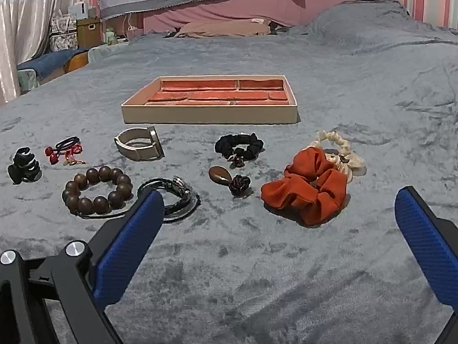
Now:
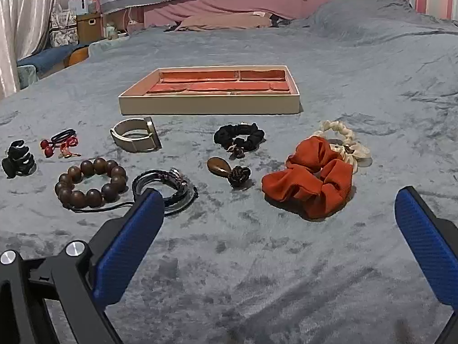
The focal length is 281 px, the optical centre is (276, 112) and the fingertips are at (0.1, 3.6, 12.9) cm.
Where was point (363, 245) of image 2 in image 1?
[356, 250]
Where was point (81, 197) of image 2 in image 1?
[88, 203]
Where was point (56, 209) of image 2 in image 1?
[64, 215]
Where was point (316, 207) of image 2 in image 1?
[312, 214]
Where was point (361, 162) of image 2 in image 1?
[356, 171]
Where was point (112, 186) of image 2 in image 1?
[118, 194]
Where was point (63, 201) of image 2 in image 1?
[70, 207]
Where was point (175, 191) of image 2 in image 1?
[179, 198]
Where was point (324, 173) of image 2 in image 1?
[320, 182]
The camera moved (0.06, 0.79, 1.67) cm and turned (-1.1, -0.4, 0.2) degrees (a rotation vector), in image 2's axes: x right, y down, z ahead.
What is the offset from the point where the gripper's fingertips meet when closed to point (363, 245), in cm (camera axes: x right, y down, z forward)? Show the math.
Same point in image 1: (356, 250)
Lens distortion: too large to triangulate
Depth by eye: about 21.1 cm
Right of the camera: about 7.4 cm
Down from the camera: about 11.3 cm
From the fingertips = (right, down, depth) - fingertips = (7.4, 11.3, 21.1) - (0.1, 3.6, 12.9) = (7.3, 7.7, 8.2) cm
Would closing now pinch that exact spot? no
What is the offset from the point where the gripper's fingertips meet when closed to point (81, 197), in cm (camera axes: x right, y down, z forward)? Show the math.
Same point in image 1: (88, 203)
Lens distortion: too large to triangulate
Depth by eye: about 23.1 cm
Right of the camera: about -20.5 cm
Down from the camera: about 8.9 cm
From the fingertips = (right, down, depth) - fingertips = (-20.5, 8.9, 23.1) - (0.1, 3.6, 12.9) = (-20.6, 5.3, 10.2) cm
Would closing now pinch that exact spot? no
